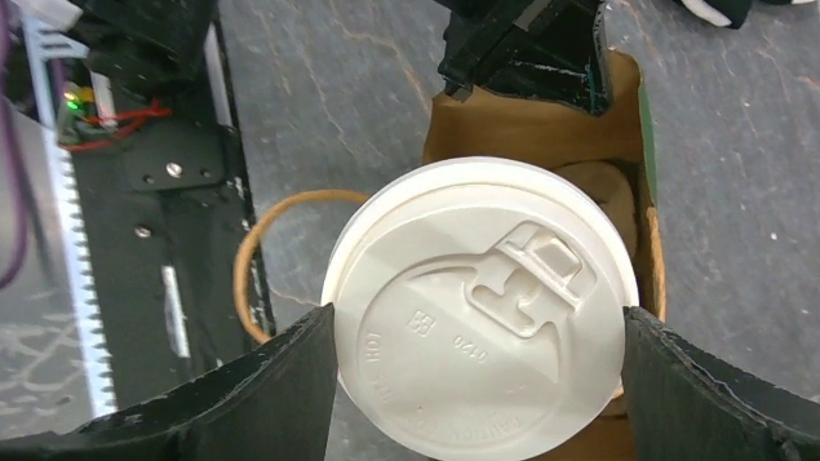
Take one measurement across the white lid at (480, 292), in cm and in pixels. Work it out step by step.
Actual size ≈ 8.5 cm
Endpoints: (443, 460), (510, 161)
Size in pixels = √((510 − 443)² + (460 − 161)²) = 306 px
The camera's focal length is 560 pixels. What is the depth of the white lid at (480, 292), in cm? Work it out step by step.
Depth = focal length × actual size / size in pixels = 560 × 8.5 / 306 = 15.6 cm
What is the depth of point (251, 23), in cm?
47.0
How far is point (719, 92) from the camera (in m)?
0.640
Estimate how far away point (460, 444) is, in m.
0.157
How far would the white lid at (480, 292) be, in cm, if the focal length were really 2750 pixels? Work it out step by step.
Depth = focal length × actual size / size in pixels = 2750 × 8.5 / 306 = 76.4 cm
